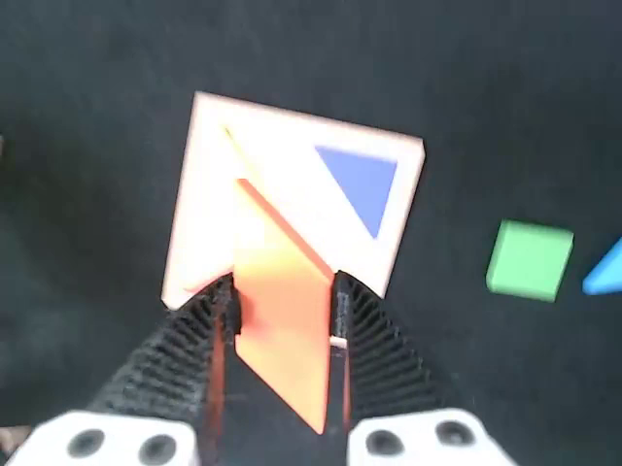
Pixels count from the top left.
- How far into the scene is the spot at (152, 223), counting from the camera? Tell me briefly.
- 25 cm, roughly.
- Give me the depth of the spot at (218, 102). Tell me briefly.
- Somewhere near 23 cm.
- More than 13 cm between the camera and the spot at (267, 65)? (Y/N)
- Y.
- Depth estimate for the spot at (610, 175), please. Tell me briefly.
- It's about 24 cm away.
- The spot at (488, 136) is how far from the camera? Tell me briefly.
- 23 cm from the camera.
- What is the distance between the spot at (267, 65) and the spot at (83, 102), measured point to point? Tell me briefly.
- The distance is about 10 cm.
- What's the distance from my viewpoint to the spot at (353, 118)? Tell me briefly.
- Close to 23 cm.
